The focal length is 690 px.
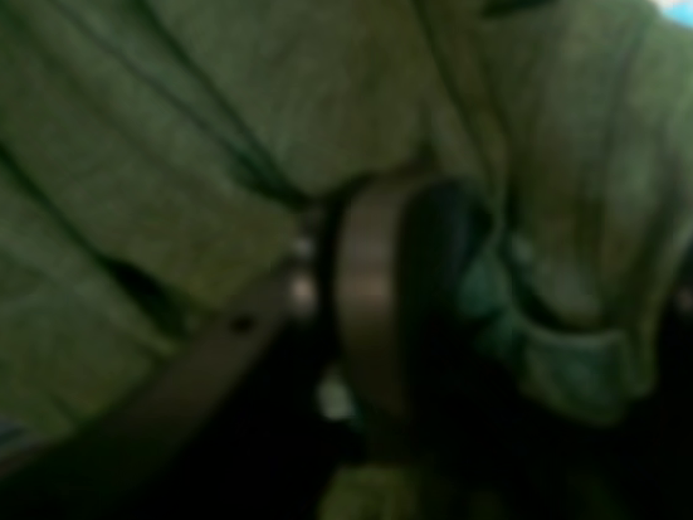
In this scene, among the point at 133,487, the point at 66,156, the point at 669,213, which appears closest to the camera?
the point at 133,487

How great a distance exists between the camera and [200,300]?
141mm

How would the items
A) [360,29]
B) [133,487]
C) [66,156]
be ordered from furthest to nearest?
[66,156] → [360,29] → [133,487]

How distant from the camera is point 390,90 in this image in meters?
0.113

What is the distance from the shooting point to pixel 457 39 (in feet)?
0.343

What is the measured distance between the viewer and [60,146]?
0.484 feet

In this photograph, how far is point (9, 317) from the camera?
16.4cm

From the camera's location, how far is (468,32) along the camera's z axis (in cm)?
10.3

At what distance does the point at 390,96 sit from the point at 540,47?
0.027 m

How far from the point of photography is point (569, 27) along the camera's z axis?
93 mm

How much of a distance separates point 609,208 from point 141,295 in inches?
3.73

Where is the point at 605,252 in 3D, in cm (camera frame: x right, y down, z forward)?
(3.7, -0.1, 9.4)

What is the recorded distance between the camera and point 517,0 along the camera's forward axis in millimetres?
98

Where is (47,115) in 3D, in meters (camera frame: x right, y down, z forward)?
(-0.054, -0.027, 0.148)

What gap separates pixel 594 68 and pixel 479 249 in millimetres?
32

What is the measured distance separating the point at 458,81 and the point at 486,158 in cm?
1.3

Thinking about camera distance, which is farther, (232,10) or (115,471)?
(232,10)

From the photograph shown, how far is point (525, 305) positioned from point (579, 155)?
0.081 ft

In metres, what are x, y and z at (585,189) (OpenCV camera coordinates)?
(0.034, -0.010, 0.095)

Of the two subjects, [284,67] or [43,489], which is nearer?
[43,489]

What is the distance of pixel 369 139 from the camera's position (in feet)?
0.382

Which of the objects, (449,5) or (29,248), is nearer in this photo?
(449,5)
